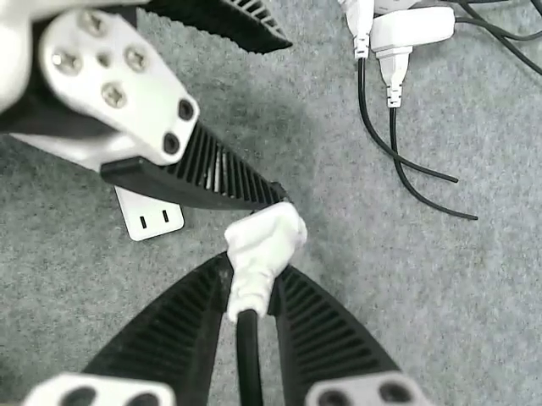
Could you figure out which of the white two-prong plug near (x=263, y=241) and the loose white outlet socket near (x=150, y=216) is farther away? The loose white outlet socket, by depth.
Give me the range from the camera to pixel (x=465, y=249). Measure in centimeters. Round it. Looks like 31 cm.
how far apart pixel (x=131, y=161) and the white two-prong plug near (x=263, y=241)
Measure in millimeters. Just about 49 mm.
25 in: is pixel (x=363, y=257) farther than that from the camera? No.
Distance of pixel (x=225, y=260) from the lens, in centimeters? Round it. About 13 cm from the camera.
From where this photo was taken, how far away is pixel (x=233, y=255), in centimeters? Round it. Depth: 13 cm.
